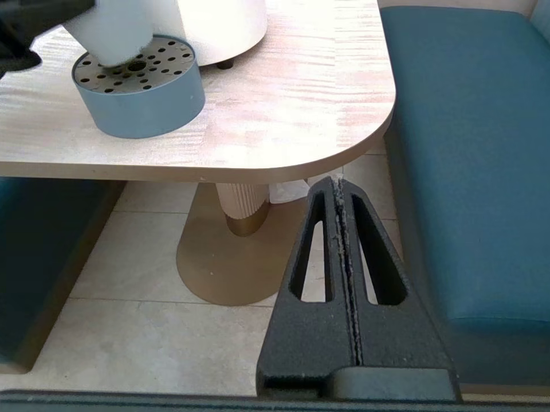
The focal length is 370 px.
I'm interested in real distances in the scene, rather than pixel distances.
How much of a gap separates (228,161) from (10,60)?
7.89 inches

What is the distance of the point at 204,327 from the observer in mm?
1009

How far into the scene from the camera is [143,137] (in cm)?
37.4

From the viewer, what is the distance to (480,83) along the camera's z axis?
0.92m

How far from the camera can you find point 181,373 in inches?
36.90

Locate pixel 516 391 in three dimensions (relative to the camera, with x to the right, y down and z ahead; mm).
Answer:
(534, 411, 769)

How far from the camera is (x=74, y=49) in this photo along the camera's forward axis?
0.51 meters

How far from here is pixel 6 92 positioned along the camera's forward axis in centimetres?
44.9

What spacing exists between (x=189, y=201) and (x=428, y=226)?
862 mm

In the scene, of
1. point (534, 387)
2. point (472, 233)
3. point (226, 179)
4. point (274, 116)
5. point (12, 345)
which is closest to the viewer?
point (226, 179)

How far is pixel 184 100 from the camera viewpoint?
0.37 meters

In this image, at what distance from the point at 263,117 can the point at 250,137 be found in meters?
0.04

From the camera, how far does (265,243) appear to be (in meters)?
1.17

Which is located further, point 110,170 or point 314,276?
point 314,276

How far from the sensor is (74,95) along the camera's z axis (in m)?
0.44

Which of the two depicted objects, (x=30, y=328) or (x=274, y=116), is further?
(x=30, y=328)

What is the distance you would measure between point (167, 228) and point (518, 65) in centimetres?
115.6

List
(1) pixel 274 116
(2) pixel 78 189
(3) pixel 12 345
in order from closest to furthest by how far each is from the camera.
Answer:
(1) pixel 274 116, (3) pixel 12 345, (2) pixel 78 189

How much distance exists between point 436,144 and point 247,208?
1.849 ft

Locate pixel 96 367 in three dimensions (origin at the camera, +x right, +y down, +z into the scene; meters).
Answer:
(-0.451, 0.411, 0.960)

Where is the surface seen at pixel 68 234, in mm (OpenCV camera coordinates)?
(-567, 78, 1052)

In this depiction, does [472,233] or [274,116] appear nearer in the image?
[274,116]

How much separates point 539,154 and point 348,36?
0.54 meters
